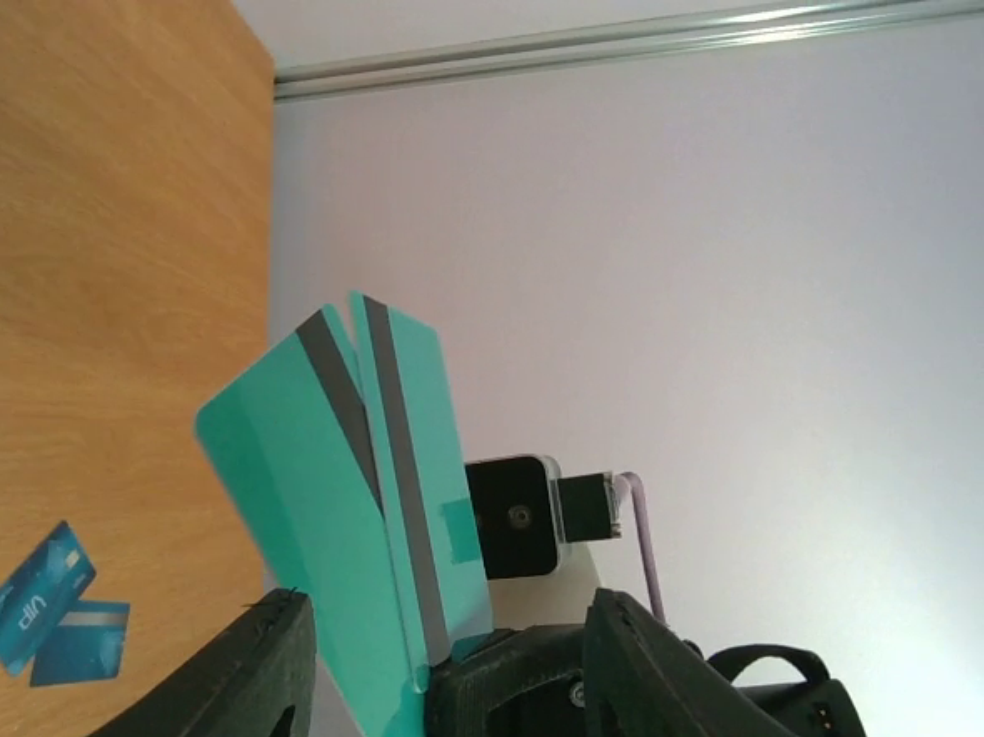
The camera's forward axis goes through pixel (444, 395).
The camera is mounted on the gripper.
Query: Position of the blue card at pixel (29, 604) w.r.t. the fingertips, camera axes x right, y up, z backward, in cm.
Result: (-26.4, -9.9, -31.4)
